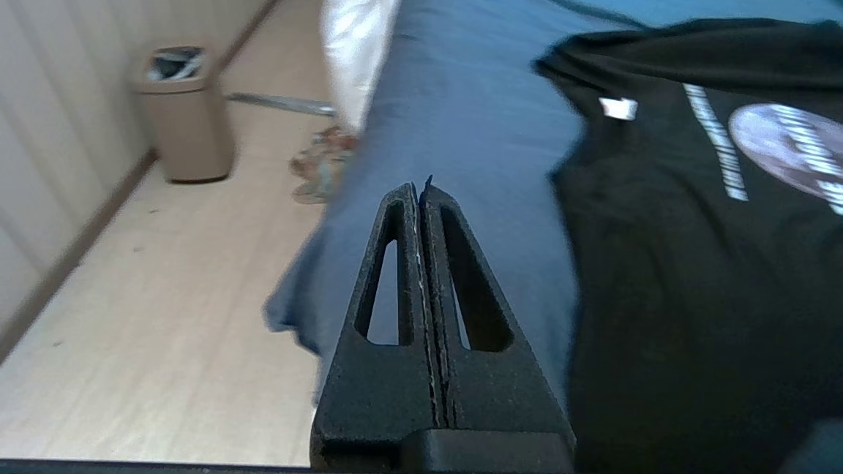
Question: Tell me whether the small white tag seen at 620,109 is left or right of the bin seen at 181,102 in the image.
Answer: right

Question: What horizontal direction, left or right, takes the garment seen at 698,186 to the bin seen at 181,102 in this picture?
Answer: left

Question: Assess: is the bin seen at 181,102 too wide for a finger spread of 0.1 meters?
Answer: Yes.

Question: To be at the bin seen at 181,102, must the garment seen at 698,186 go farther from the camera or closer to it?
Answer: farther

